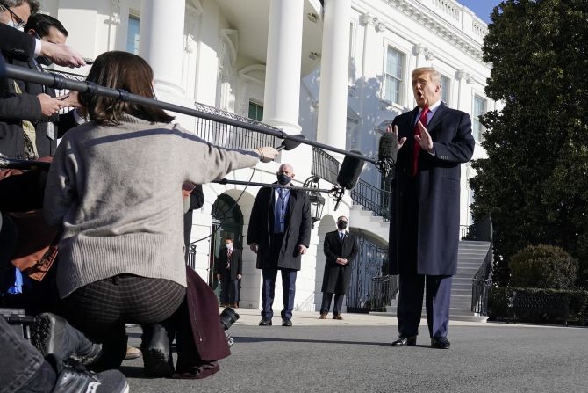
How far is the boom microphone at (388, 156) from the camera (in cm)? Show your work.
Opposite edges: (388, 131), (384, 176)
Actual span parallel to the image plane ≈ 27.7 cm
Apparent span = √((388 − 384)² + (176 − 131)²) = 45 px
Focal length ≈ 840 px
Distance from the camera = focal length × actual span ÷ apparent span = 840 × 27.7 ÷ 45 = 517.1 cm
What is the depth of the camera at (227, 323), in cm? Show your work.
Opposite edges: (222, 310), (233, 343)
Actual span parallel to the image plane ≈ 20.6 cm
Apparent span = √((233 − 222)² + (343 − 310)²) = 35 px
Distance from the camera = focal length × actual span ÷ apparent span = 840 × 20.6 ÷ 35 = 494.4 cm
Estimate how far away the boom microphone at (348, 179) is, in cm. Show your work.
Opposite edges: (359, 151), (335, 208)
Actual span parallel to the image plane ≈ 33.2 cm
Apparent span = √((359 − 335)² + (208 − 151)²) = 62 px
Distance from the camera = focal length × actual span ÷ apparent span = 840 × 33.2 ÷ 62 = 449.8 cm
